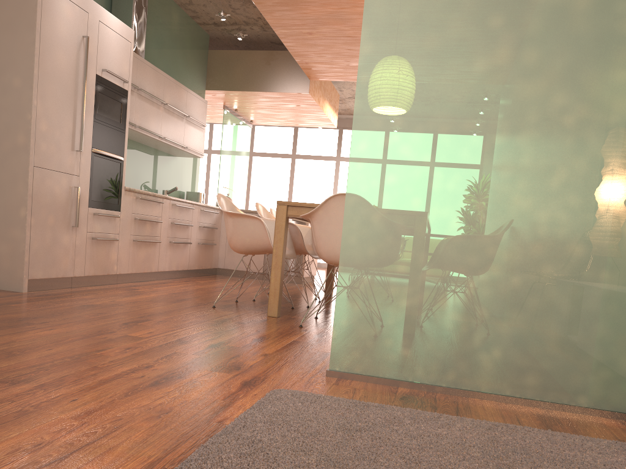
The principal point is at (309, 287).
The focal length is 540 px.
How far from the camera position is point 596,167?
6.42 ft

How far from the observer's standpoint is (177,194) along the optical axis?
24.3 ft

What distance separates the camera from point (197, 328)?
305 centimetres

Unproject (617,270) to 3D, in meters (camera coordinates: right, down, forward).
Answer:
(1.12, -0.06, 1.96)

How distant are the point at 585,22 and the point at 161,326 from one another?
2.42 metres

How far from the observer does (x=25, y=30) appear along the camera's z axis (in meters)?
3.72

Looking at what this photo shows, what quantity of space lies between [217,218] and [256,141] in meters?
5.81

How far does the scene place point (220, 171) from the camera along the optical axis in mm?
8835

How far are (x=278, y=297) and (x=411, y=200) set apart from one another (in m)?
1.81

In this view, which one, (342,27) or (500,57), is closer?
(500,57)

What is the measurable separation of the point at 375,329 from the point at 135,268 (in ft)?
12.0

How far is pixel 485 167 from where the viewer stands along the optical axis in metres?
2.04

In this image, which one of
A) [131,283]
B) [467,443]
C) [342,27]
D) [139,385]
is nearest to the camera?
[467,443]

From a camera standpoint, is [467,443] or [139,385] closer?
[467,443]

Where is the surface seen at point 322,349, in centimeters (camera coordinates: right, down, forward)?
(7, 32, 280)

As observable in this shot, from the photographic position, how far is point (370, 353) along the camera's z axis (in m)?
2.19

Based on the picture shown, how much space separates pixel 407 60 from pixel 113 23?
3.42m

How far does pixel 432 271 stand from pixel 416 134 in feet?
1.77

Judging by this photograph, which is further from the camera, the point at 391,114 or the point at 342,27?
the point at 342,27

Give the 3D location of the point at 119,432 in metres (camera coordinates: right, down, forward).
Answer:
(-0.50, 0.38, 1.42)

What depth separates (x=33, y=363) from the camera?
2017mm

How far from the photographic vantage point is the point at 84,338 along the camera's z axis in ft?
8.27

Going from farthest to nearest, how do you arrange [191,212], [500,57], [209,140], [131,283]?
[209,140]
[191,212]
[131,283]
[500,57]
